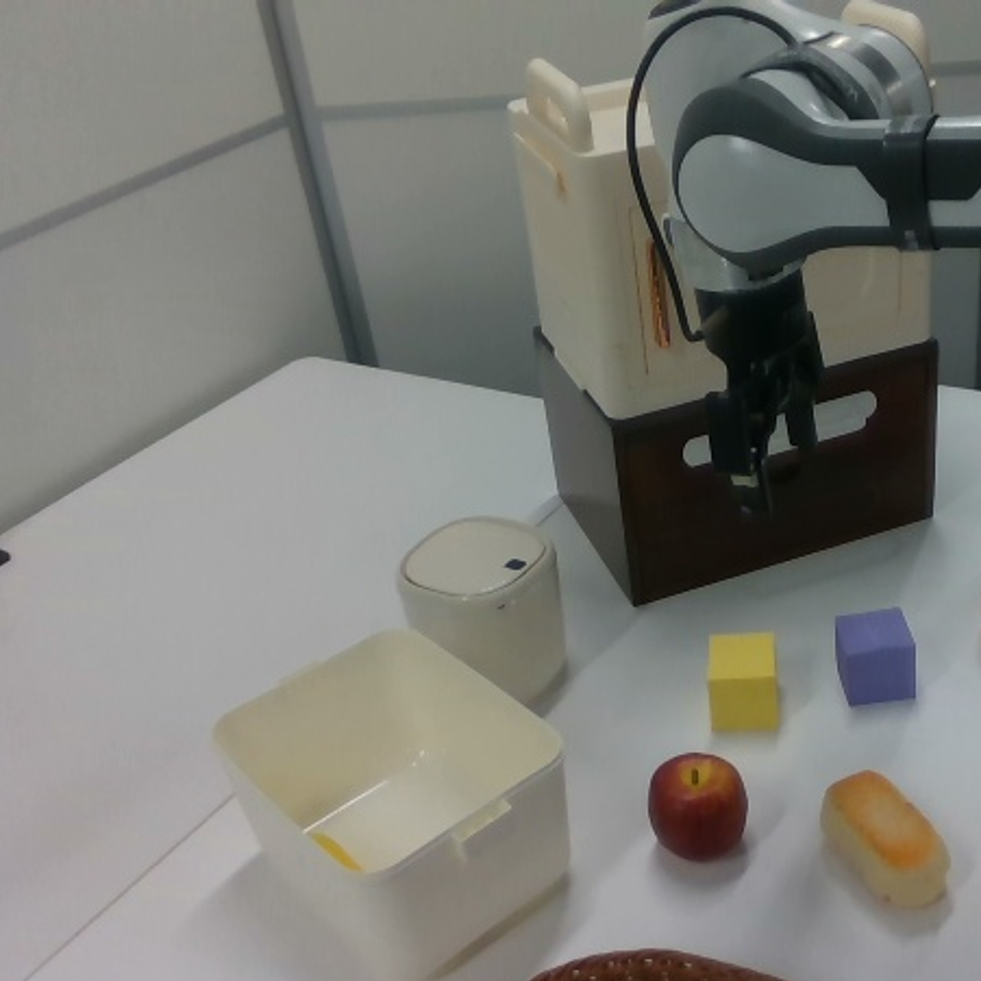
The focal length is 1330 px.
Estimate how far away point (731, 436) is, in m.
0.90
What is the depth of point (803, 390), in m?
0.99
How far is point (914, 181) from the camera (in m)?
0.67
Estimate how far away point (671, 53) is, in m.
0.80
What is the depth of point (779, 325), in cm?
89.3
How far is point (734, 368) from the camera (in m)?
0.91
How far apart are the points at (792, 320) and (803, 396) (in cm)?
11.3
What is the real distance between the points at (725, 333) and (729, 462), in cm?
8.8
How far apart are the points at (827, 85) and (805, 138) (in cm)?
5.9
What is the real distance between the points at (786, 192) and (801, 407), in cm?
31.8
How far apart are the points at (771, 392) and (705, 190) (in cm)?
22.9
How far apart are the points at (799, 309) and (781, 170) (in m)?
0.21
